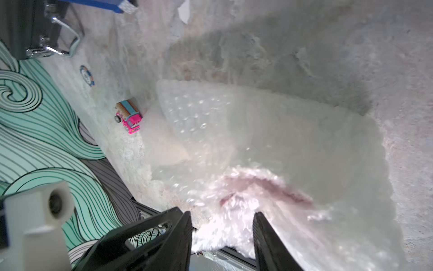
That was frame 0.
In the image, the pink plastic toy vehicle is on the left.
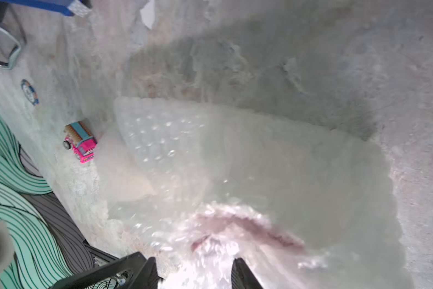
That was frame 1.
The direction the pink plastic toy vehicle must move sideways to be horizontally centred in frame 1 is right.
